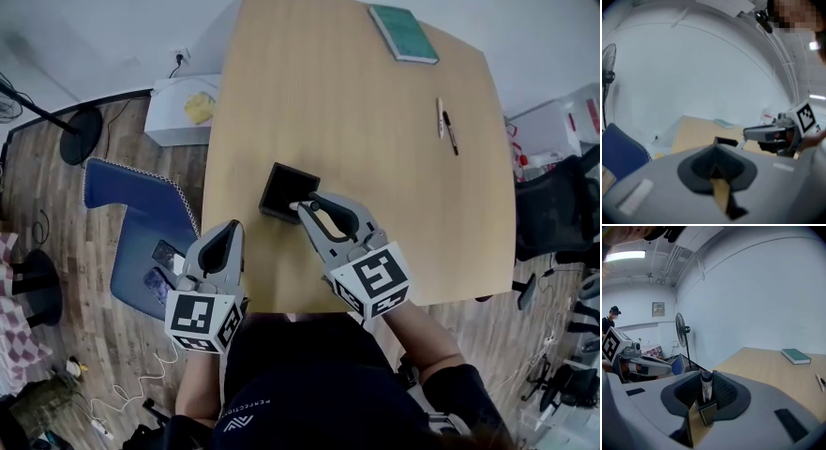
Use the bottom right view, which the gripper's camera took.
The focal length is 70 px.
* **depth reading for the dark cap seen at <706, 376>:** 94 mm
* **distance from camera to the spot at <754, 365>:** 379 mm
* **the spot at <738, 301> depth from viewpoint:** 719 mm
* **sensor-to-spot at <713, 365> distance:** 1205 mm
* **range to the spot at <701, 292>:** 1105 mm
* **the spot at <764, 340> depth estimate:** 605 mm
* **farthest of the spot at <704, 367> and the spot at <728, 291>:** The spot at <704, 367>
* **est. distance the dark cap seen at <706, 376> to the spot at <764, 340>:** 745 mm
